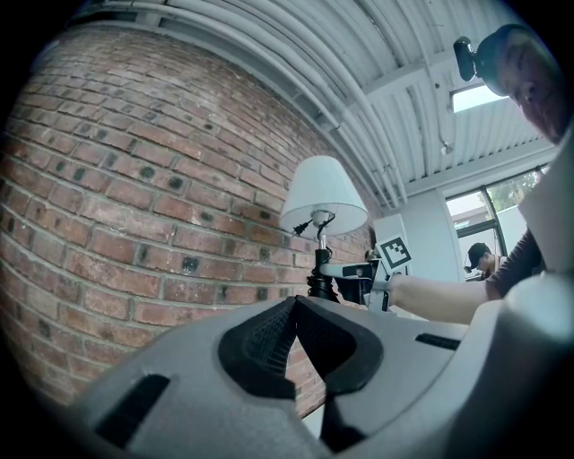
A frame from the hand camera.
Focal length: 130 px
(1) Using depth, how far is the spot at pixel <310, 140> from the spot at pixel <315, 150>? No need to be exact.
Solution: 8 centimeters
(2) Quick one: depth of the spot at pixel <310, 140>? No need to be exact.
Solution: 82 centimeters
(3) Which is nearer to the camera, would you say: the spot at pixel <336, 141> or the spot at pixel <249, 177>?
Solution: the spot at pixel <249, 177>
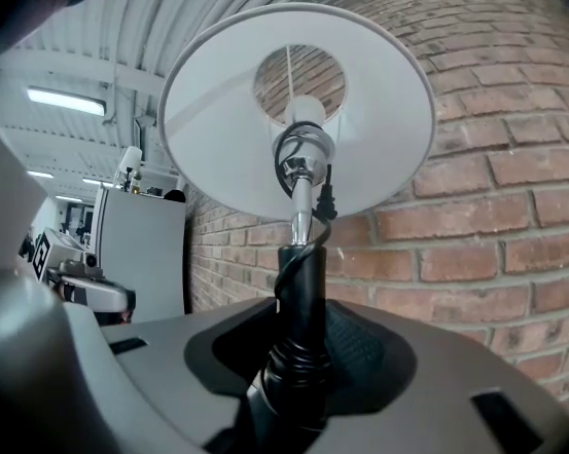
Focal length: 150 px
(4) Using depth, how far is the spot at pixel <329, 97> from the spot at pixel <399, 197>? No need to be exact.
Solution: 30 centimeters
(5) Quick one: depth of the spot at pixel <359, 300>? No need to be exact.
Solution: 22 centimeters
(6) Which is nearer to the camera, would you say: the spot at pixel <329, 97> or the spot at pixel <399, 197>?
Solution: the spot at pixel <399, 197>
